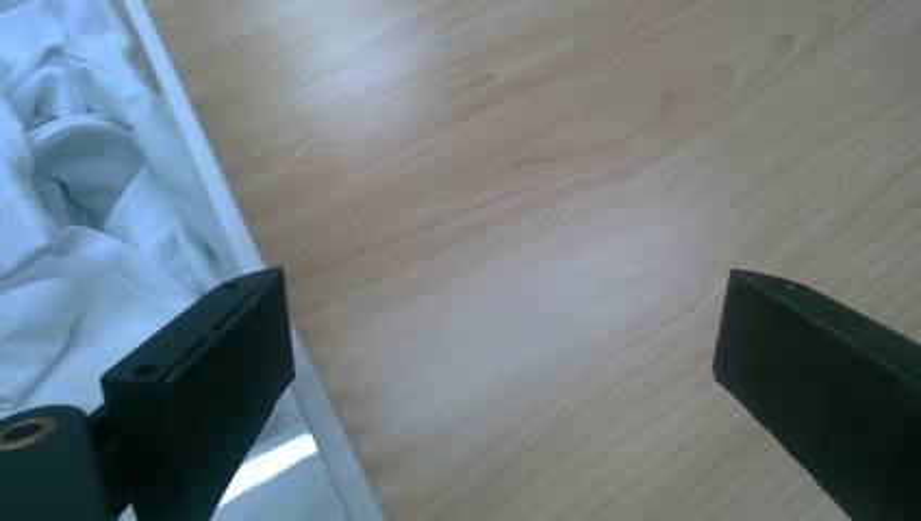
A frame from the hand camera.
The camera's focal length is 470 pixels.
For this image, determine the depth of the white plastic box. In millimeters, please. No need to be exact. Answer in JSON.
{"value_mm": 163}

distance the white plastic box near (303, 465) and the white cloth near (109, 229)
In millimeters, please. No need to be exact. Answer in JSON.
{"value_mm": 107}

